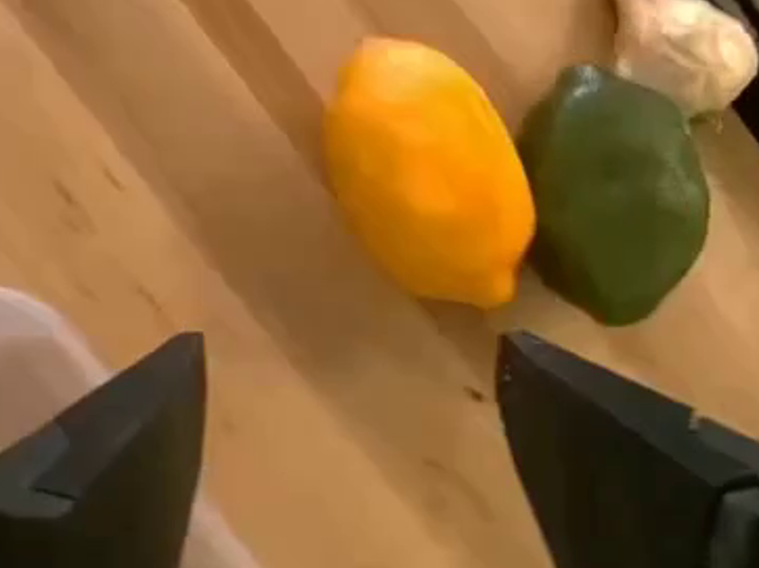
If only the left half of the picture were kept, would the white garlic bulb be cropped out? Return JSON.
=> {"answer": "yes"}
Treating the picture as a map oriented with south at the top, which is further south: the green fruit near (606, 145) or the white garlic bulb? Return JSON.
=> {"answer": "the white garlic bulb"}
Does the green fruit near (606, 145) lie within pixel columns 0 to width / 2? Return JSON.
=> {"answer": "no"}
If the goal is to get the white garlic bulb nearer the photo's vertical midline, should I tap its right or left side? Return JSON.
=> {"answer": "right"}
